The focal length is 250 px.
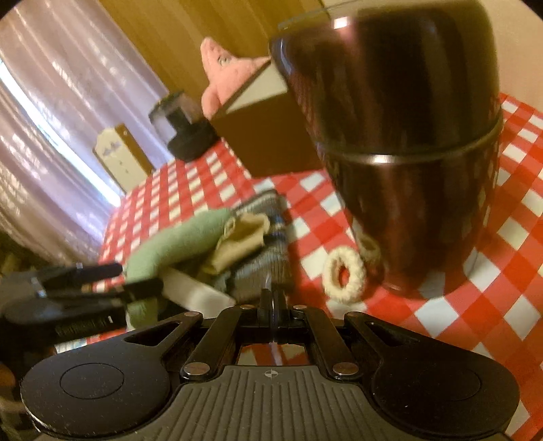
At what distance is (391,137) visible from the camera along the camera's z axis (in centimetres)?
8.1

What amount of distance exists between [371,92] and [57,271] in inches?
10.34

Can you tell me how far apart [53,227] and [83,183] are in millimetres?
521

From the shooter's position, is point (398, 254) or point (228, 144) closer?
point (398, 254)

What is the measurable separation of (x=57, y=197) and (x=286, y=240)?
1.820 meters

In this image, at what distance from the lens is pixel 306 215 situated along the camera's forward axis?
0.289 meters

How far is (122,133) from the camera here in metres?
0.846

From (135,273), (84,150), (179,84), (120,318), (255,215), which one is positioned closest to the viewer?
(120,318)

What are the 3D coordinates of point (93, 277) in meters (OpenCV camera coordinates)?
(-0.175, 0.042, 0.205)

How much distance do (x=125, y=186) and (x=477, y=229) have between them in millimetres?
1384

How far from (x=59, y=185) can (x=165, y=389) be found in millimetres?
1860

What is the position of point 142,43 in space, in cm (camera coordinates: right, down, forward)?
(-32.1, -48.0, 43.9)

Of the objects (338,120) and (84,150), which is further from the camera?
(84,150)

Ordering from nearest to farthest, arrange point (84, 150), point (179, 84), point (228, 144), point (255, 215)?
point (255, 215)
point (228, 144)
point (179, 84)
point (84, 150)

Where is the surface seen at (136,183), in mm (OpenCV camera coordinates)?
(-644, -245, 1083)

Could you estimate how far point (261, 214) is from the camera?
0.921ft

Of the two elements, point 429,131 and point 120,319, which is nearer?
point 429,131

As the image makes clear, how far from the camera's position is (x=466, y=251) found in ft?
0.408

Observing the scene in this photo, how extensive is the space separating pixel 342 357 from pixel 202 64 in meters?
0.693

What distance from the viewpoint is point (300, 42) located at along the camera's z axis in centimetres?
7.0

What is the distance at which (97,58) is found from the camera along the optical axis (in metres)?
0.912

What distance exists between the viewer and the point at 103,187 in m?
1.387

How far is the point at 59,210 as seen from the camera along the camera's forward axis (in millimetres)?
1341
